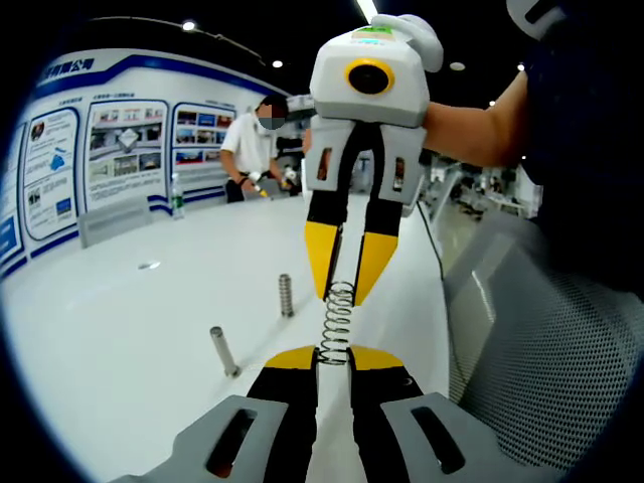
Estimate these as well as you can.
Compare the bare metal pin at (222, 350) with point (190, 331): which one is closer to the camera? Answer in a sentence.
Out of the bare metal pin at (222, 350) and point (190, 331), closest to the camera is the bare metal pin at (222, 350).
Does the gap between the lens and point (333, 101) exceed 3 inches?
yes
Give me the range from the camera to point (256, 274). Answer in a sentence.
Point (256, 274) is at a depth of 14.6 inches.
From this vantage point, how far off is point (211, 323)? Answer in a sentence.
The distance from the camera to point (211, 323) is 9.2 inches.
Tell me the distance from the viewpoint to point (243, 135). Answer in a sentence.
Seen from the camera, point (243, 135) lies at a depth of 49.6 inches.
Which one is closer to the lens, point (412, 227) or point (263, 83), in this image? Answer in a sentence.
In the comparison between point (412, 227) and point (263, 83), the closer to the camera is point (412, 227).
